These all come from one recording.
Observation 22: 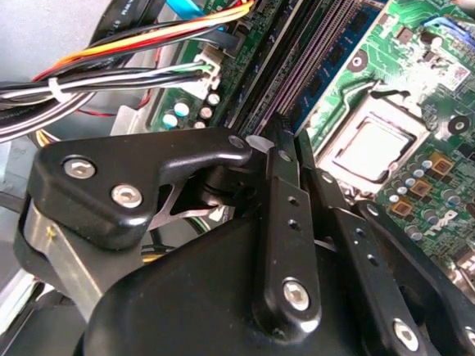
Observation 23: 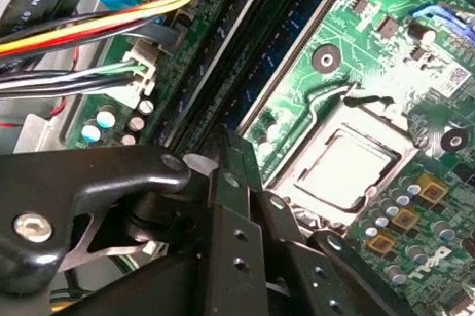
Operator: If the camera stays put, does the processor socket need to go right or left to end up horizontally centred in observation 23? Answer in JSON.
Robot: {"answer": "left"}
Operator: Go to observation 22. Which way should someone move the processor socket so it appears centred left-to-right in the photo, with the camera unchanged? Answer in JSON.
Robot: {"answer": "left"}
